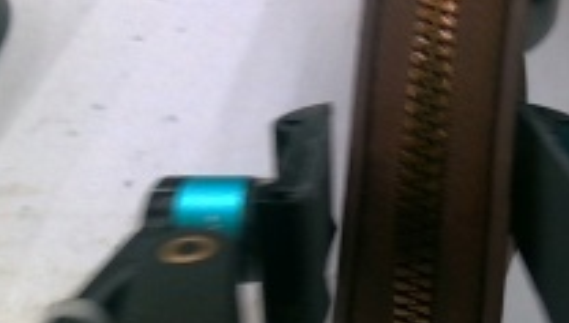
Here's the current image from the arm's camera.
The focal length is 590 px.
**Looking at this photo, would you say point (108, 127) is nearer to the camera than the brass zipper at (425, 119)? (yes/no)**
no

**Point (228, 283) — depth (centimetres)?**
6.9 cm

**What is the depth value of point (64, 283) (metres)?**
0.198 m

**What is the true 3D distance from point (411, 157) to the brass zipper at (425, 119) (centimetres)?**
0.6 cm

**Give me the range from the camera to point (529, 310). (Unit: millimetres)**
167 mm

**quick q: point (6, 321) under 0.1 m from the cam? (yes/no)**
no

